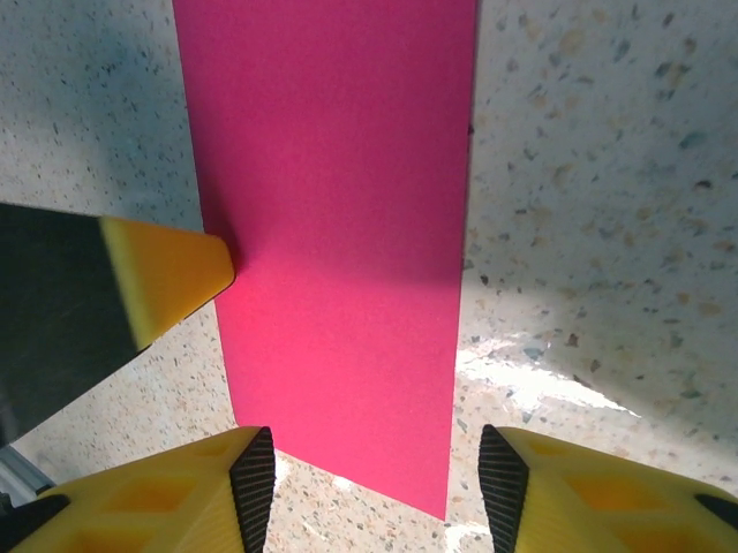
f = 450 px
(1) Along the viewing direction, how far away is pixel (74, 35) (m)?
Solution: about 0.181 m
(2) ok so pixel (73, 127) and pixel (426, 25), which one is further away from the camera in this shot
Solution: pixel (73, 127)
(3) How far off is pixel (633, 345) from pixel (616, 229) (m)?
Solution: about 0.025 m
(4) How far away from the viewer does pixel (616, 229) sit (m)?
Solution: about 0.091 m
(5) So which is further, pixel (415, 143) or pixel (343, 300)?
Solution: pixel (343, 300)
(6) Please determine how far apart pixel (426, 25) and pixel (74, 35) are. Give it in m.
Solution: about 0.161 m
